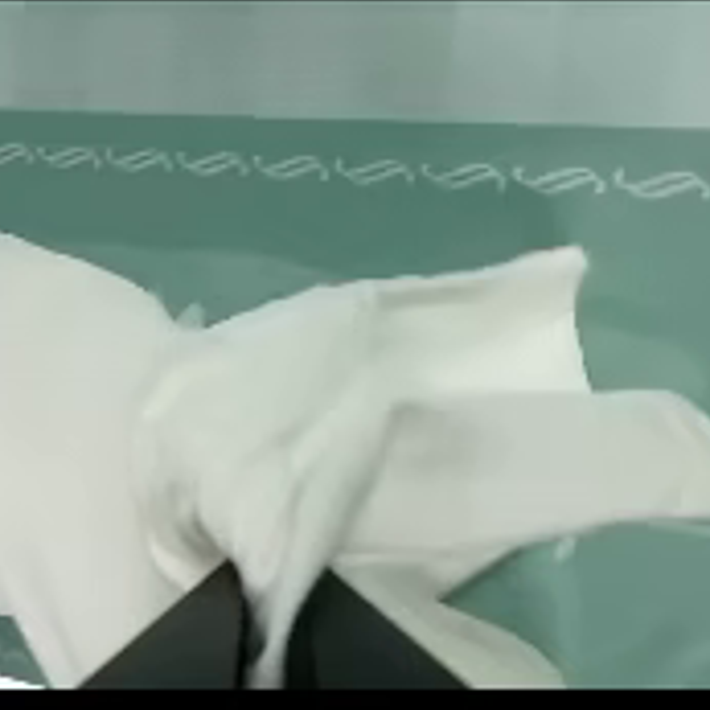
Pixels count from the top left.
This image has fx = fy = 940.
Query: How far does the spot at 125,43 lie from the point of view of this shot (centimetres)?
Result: Roughly 40.6 centimetres.
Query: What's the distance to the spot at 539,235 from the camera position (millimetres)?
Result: The camera is 362 millimetres from the spot at 539,235.
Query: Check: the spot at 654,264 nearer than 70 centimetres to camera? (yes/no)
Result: yes
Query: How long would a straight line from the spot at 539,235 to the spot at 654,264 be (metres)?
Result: It comes to 0.041 metres.
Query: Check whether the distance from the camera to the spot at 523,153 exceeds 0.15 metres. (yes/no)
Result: yes
